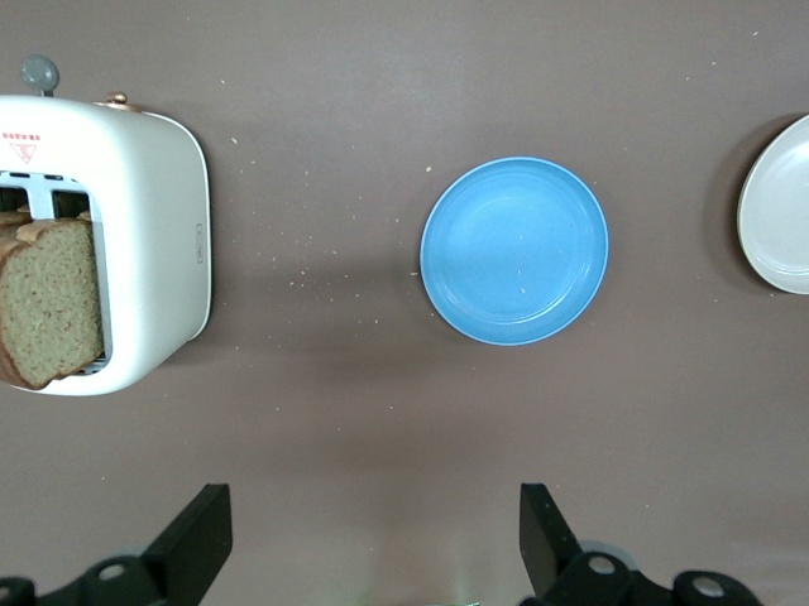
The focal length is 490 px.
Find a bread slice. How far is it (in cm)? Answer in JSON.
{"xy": [52, 337], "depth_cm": 33.4}
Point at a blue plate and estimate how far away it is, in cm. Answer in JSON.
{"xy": [515, 243], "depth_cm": 52.4}
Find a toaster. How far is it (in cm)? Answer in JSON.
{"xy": [121, 163], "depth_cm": 34.3}
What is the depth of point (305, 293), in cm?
53.3
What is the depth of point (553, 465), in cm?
61.2
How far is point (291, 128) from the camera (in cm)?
48.5
